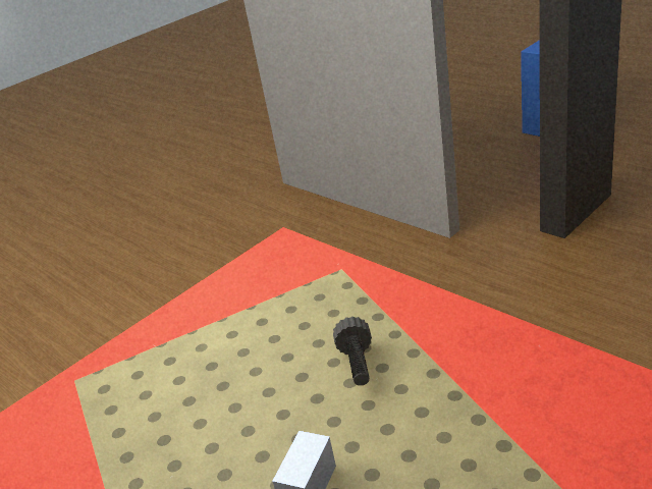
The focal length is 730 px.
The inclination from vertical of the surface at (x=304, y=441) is 90 degrees.
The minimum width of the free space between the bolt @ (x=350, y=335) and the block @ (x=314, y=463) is 4 in.
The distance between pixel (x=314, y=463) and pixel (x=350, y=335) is 8 in.
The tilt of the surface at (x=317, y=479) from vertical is 0 degrees.
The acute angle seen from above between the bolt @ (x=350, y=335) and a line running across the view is 84 degrees.
